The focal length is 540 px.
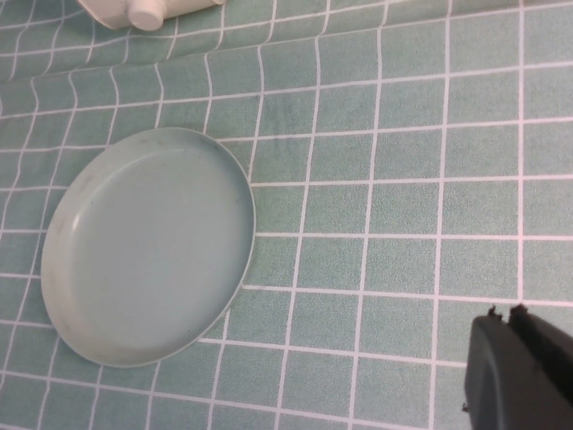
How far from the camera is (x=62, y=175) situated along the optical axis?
1.671ft

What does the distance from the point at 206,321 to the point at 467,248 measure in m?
0.191

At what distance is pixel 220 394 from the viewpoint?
378 mm

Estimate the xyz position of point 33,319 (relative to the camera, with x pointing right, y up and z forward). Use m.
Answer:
(-0.216, -0.089, 0.465)

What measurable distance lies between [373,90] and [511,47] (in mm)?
99

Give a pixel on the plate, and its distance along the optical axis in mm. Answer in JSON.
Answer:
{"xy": [150, 245], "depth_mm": 444}

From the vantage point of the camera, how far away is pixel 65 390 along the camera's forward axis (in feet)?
1.403

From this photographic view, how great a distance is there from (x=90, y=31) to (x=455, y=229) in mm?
425

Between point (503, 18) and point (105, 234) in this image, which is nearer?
point (503, 18)

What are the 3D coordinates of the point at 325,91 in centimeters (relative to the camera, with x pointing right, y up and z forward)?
(3.1, 9.8, 43.1)

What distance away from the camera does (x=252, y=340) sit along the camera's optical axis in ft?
1.256

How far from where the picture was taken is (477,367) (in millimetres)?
95

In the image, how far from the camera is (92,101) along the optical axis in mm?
528

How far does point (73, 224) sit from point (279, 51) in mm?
233

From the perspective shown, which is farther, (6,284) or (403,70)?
(6,284)

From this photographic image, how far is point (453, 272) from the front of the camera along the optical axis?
348 mm

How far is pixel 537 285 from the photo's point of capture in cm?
32.7
